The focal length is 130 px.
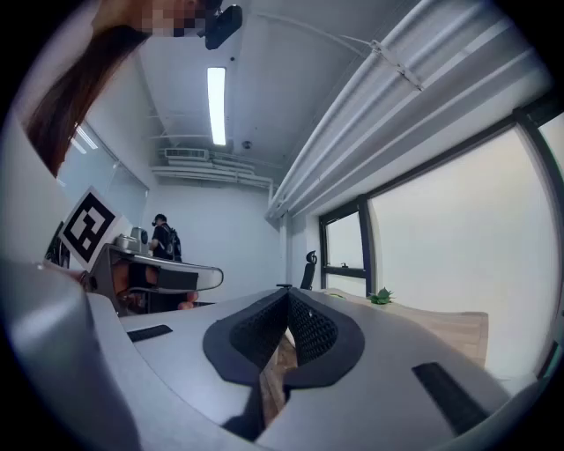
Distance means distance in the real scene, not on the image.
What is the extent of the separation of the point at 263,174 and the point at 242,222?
1.160 metres

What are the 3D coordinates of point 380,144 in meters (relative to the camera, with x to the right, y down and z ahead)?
(0.781, -0.679, 0.901)

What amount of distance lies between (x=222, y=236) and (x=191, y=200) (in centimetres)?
110.2

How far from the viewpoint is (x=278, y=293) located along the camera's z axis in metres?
0.096

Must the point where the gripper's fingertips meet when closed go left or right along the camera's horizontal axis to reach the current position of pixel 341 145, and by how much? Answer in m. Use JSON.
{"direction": "right", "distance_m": 0.450}

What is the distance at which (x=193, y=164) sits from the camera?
7.357 ft

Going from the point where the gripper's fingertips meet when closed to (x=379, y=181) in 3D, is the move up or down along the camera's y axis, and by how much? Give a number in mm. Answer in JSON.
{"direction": "up", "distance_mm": 461}

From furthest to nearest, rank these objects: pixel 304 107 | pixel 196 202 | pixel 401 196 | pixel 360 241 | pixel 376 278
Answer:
1. pixel 196 202
2. pixel 304 107
3. pixel 360 241
4. pixel 376 278
5. pixel 401 196

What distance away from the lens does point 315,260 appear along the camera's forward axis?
175.1cm

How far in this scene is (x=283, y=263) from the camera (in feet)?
8.333

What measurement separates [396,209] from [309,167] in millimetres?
954

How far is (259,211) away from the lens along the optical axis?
9.578 feet

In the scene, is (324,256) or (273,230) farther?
(273,230)

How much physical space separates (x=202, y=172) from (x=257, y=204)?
4.579 ft

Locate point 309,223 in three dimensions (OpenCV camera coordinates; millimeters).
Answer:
(353, -6, 2173)

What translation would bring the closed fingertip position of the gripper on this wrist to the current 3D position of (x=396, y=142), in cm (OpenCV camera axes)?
(83.6, -68.1, 65.5)

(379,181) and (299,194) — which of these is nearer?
(379,181)

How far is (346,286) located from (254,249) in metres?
1.851

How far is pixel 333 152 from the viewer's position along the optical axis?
1078mm

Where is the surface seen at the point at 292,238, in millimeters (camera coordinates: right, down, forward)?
(78, 300, 2712)

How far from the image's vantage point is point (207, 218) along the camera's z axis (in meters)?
2.545

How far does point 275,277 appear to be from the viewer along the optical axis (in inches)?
103.38

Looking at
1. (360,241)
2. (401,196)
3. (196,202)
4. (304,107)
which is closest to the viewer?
(401,196)

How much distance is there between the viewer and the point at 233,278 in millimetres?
2388

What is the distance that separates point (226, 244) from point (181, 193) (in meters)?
1.605

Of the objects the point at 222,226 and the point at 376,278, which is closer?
the point at 376,278

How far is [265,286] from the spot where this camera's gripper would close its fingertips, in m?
2.748
